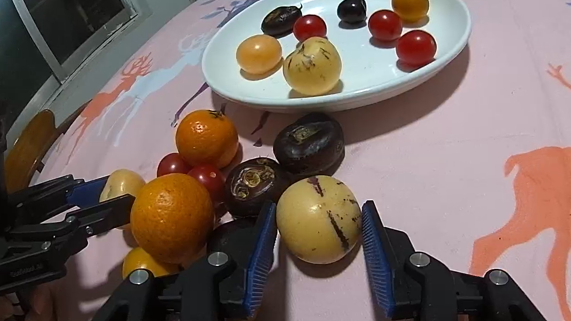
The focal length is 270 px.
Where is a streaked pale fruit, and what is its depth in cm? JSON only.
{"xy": [319, 219], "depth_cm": 10.8}
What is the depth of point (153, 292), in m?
0.06
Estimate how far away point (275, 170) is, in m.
0.15
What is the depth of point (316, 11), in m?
0.31
